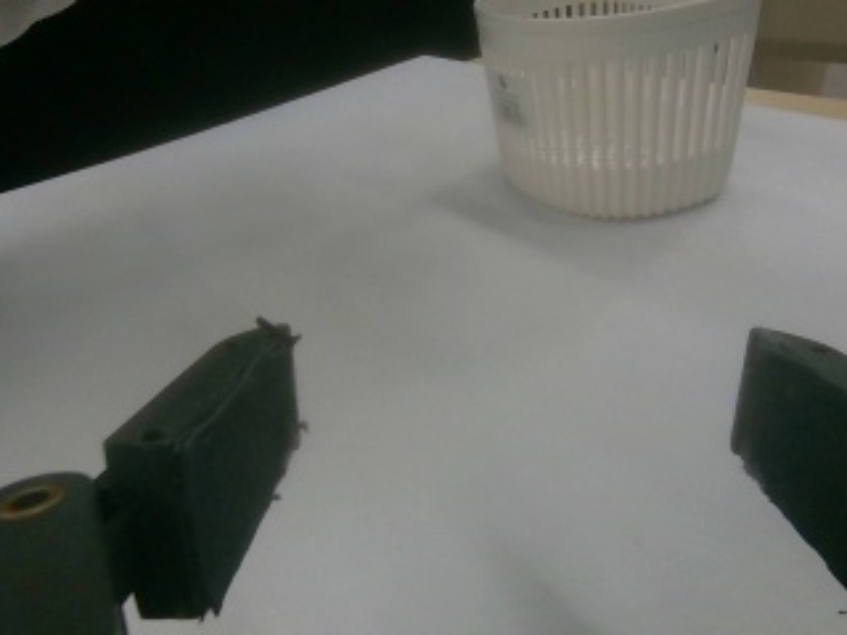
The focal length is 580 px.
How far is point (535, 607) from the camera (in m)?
0.158
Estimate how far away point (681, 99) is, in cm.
27.2
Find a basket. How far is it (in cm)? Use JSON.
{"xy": [618, 101], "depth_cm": 27.3}
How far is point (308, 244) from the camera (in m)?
0.338
